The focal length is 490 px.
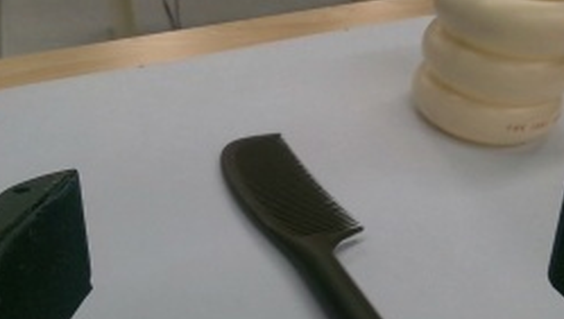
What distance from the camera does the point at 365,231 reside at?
272 millimetres

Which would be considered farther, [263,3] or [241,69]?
[263,3]

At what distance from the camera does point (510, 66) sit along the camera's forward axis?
0.30 meters

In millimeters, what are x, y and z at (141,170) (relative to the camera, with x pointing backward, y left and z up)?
(-304, 88, -7)

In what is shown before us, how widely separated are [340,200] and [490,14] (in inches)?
5.47

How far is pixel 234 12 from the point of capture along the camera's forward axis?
5.730 feet

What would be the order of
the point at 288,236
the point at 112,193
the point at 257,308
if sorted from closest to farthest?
the point at 257,308 < the point at 288,236 < the point at 112,193

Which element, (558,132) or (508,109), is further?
(558,132)

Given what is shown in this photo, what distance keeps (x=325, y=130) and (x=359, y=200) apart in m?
0.07

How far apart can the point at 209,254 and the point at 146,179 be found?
73mm

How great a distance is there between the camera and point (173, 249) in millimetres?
255

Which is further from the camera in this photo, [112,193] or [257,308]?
[112,193]

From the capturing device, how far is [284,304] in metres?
0.23

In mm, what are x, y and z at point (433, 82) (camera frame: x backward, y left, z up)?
(-345, -104, 53)

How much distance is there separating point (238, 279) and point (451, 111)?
0.19 m

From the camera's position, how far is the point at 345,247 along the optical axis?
262mm

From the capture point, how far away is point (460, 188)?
305 millimetres

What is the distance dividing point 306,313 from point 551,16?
8.38 inches

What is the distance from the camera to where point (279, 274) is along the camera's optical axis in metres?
0.24

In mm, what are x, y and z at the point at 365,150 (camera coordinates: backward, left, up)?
(-333, -56, 6)

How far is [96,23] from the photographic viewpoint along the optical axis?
7.064 feet

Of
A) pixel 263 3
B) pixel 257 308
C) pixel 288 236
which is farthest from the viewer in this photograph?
pixel 263 3

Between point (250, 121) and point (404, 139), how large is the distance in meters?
0.11
